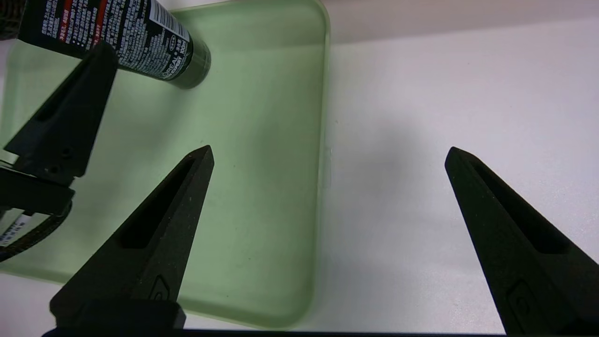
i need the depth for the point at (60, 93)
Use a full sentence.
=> From the lens, the point at (60, 93) is about 164 mm away.
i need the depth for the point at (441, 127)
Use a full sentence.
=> From the lens, the point at (441, 127) is about 223 mm away.
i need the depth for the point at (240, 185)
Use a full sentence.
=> From the lens, the point at (240, 185) is about 261 mm away.
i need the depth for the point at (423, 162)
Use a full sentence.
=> From the lens, the point at (423, 162) is about 223 mm away.
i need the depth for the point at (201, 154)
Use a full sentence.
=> From the lens, the point at (201, 154) is about 112 mm away.
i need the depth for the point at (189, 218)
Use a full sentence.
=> From the lens, the point at (189, 218) is about 98 mm away.
